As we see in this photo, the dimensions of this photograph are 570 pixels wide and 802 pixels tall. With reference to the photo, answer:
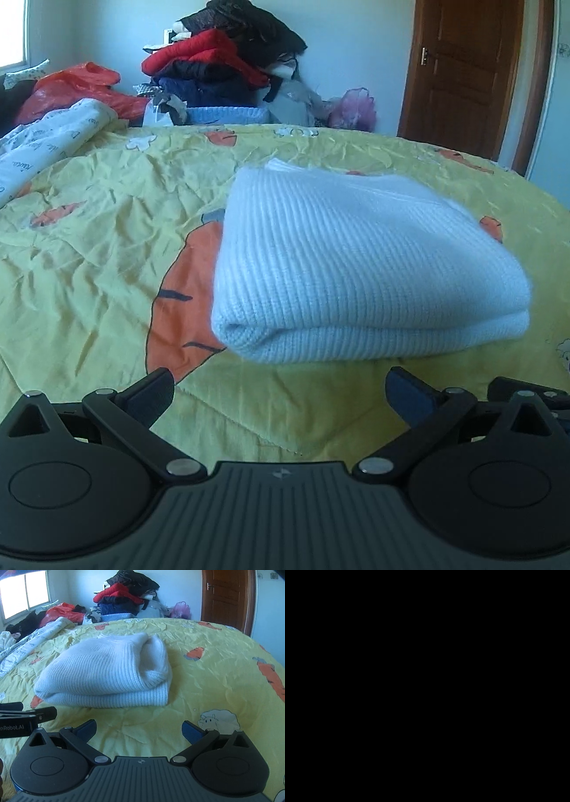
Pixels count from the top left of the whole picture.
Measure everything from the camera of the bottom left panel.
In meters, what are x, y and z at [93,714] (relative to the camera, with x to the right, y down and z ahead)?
(-0.075, 0.040, 0.197)

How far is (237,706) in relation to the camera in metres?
0.187

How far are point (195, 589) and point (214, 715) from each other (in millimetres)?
2338

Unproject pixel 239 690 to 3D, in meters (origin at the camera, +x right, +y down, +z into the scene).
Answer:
(0.199, 0.003, 0.213)

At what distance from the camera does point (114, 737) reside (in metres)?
0.167

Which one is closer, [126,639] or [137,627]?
[126,639]

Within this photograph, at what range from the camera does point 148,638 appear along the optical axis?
1.089ft

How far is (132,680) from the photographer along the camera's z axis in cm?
16.7

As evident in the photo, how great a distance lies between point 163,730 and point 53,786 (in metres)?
0.156

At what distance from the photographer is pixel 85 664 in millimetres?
196

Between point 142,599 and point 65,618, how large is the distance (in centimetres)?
132.7

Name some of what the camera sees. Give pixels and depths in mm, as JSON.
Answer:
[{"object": "garment", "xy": [107, 677], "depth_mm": 172}]

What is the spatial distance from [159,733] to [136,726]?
1.32 inches

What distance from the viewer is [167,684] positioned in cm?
19.4

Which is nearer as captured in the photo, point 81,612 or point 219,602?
point 219,602

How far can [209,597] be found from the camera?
1.576 m

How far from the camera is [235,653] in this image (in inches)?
13.07

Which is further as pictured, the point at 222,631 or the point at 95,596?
the point at 95,596
